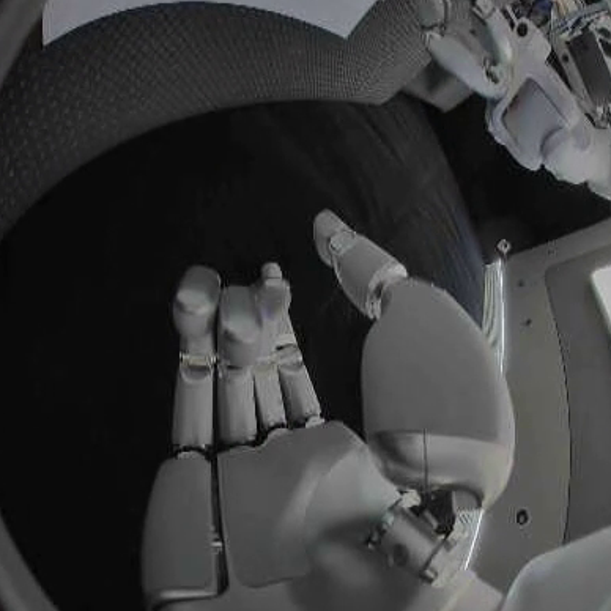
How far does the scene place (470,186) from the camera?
76.03 inches

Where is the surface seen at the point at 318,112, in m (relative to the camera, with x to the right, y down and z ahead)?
(0.050, -0.746, 0.860)

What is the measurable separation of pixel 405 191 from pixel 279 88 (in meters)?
1.156

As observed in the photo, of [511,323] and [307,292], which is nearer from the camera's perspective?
[307,292]

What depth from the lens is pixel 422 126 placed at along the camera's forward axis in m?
1.605

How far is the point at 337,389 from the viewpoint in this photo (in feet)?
2.223

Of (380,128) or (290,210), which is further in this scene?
(380,128)

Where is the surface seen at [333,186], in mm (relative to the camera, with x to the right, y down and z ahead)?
(111, -399, 826)

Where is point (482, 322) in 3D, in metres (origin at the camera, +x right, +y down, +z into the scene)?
(1.844, 0.147, 1.724)

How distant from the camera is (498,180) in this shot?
5.408ft

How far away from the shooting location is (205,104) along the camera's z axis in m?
0.228

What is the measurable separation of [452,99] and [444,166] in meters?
0.798

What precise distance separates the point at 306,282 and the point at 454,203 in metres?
1.995

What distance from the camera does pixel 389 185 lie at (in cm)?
108.6

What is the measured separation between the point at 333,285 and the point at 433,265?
36.94 inches

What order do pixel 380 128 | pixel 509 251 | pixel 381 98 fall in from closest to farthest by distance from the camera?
pixel 381 98 < pixel 380 128 < pixel 509 251

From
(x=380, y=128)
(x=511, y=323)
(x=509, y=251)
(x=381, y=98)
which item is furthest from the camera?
(x=509, y=251)

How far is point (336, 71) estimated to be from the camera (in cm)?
32.2

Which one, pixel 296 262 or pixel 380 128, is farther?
pixel 380 128

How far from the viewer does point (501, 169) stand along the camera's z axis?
1567 millimetres

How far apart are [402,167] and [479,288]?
1532mm

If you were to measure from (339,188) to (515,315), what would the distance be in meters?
2.027

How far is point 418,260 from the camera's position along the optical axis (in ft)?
3.704
